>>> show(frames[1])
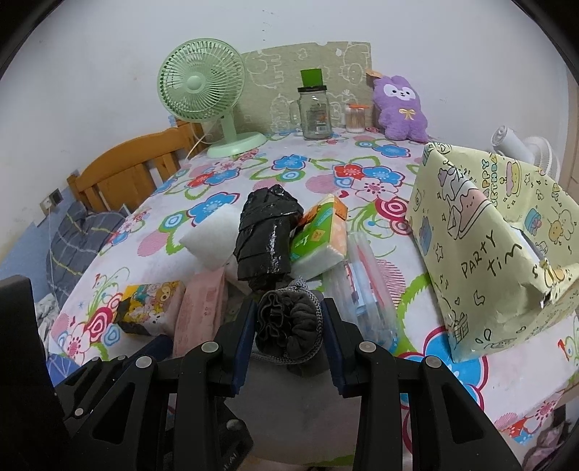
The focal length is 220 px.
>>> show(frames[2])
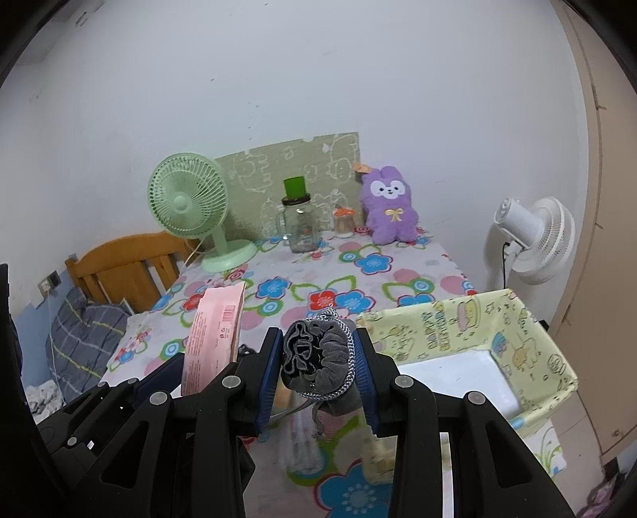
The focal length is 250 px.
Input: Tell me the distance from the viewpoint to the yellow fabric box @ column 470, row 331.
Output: 0.248 meters
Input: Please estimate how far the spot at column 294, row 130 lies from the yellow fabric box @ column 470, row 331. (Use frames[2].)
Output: 0.635 meters
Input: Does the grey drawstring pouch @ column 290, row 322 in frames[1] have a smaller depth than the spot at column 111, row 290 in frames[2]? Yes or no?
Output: yes
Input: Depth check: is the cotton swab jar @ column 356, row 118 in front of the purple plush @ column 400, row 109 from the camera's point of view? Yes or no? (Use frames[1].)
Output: no
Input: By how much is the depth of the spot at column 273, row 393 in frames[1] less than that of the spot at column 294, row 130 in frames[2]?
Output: 0.475 meters
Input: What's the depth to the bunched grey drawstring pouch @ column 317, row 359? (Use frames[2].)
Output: 0.108 meters
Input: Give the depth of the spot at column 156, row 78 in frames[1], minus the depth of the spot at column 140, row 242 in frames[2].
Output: -0.249 meters
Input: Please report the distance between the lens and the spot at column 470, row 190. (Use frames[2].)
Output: 0.644 meters
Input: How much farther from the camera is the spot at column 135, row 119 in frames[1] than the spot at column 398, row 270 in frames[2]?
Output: 0.117 meters
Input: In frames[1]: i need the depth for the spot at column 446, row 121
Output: 0.502 meters
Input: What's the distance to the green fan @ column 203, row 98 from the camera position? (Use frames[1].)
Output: 0.385 meters
